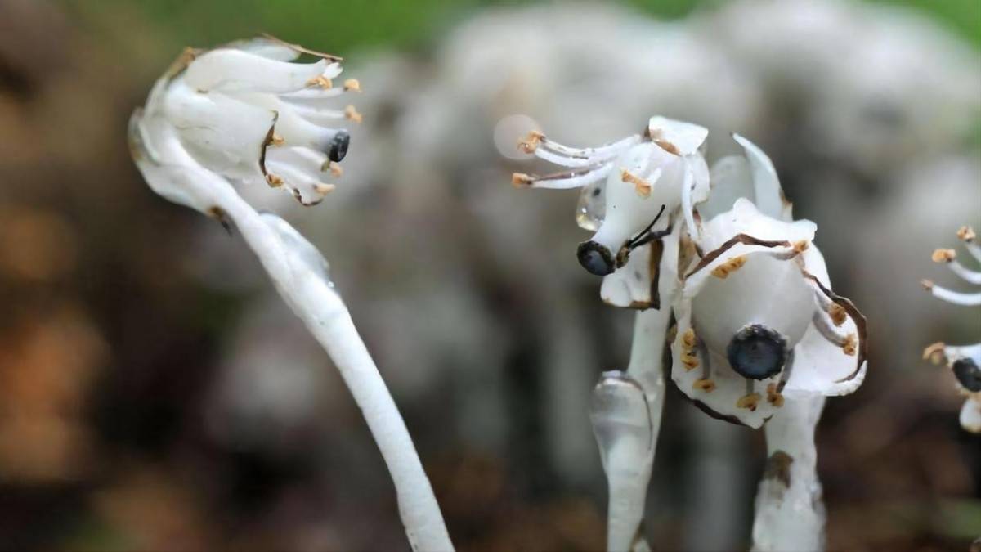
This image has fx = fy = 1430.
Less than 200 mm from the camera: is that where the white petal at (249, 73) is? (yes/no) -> Yes.
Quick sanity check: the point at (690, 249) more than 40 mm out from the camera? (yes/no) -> Yes.
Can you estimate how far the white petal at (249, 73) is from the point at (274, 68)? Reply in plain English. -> Roughly 2 mm.
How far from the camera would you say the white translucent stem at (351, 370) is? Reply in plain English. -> It's roughly 117 mm from the lens.
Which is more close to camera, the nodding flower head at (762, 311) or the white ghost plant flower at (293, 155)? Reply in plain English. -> Should be the nodding flower head.
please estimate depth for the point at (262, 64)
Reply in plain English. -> 112 mm from the camera.
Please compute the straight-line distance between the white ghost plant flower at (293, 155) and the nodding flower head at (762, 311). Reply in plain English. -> It comes to 43 mm.
